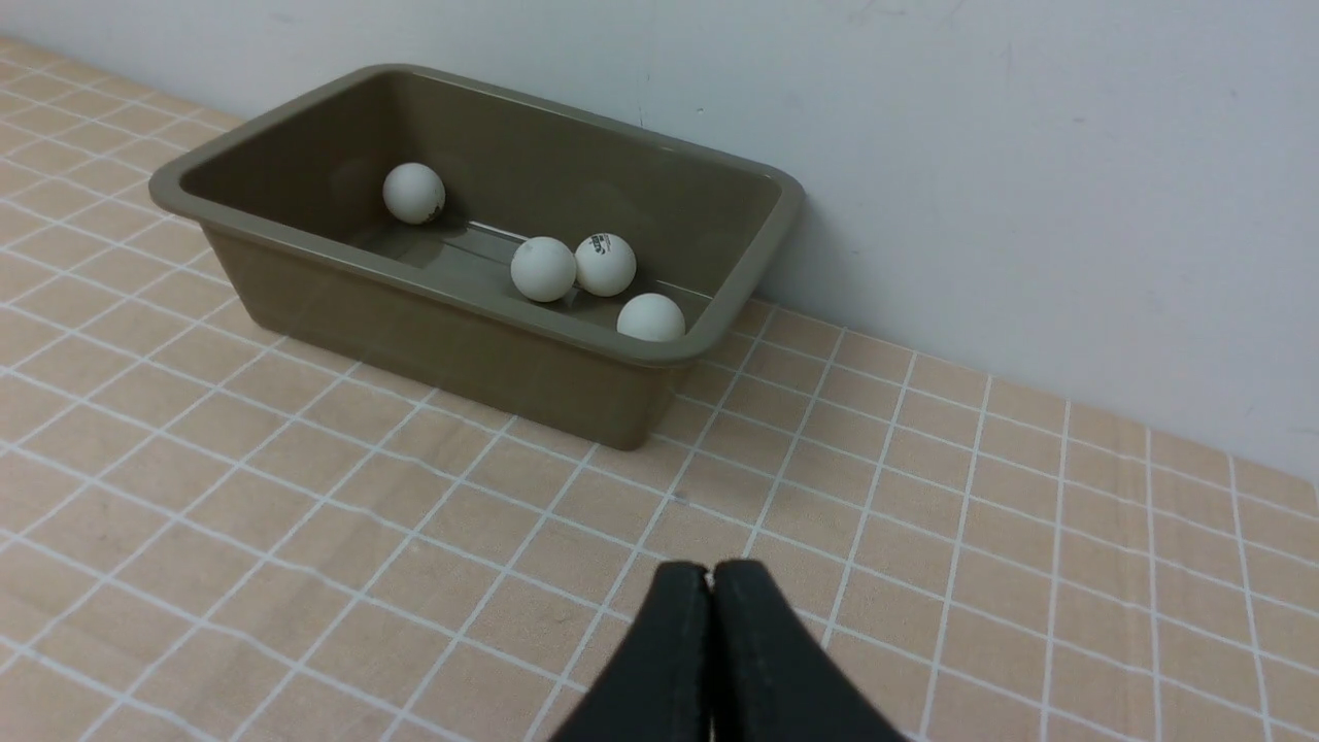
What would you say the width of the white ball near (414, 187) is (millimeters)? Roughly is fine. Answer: 39
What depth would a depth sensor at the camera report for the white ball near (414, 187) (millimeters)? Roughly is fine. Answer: 614
